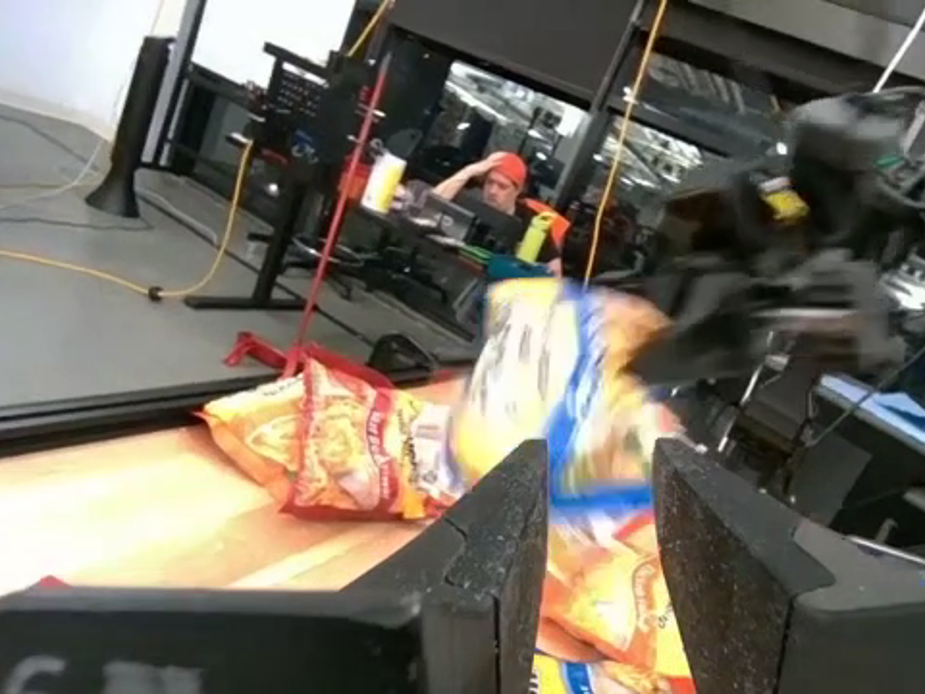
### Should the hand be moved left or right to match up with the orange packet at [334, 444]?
left

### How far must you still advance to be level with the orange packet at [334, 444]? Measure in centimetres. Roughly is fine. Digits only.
29

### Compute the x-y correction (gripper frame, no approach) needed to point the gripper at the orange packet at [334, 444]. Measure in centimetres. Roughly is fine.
15 to the left, 15 down

